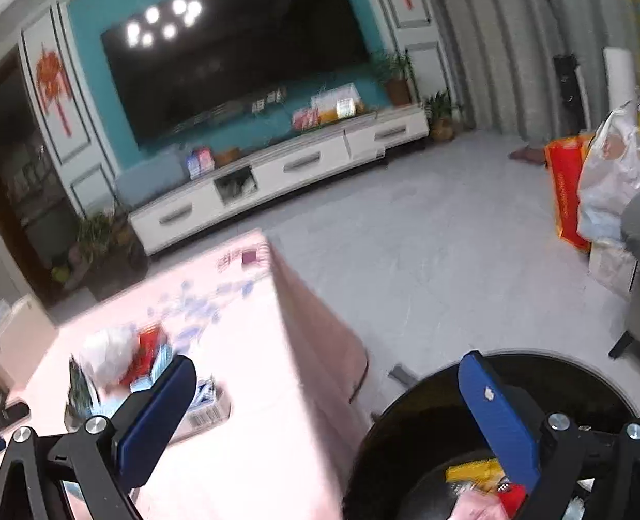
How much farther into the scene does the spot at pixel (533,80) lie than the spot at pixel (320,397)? 1.12 m.
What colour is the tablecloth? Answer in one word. Pink
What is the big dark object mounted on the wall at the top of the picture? It is a large flat-screen television.
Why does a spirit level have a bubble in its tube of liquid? The bubble rises to the highest point of the tube, so it sits in the middle when the surface is level.
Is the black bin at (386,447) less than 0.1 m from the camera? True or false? False.
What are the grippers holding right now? Nothing, they're empty.
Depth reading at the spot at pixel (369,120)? 1.85 m.
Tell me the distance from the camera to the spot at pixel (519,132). 1.80 m.
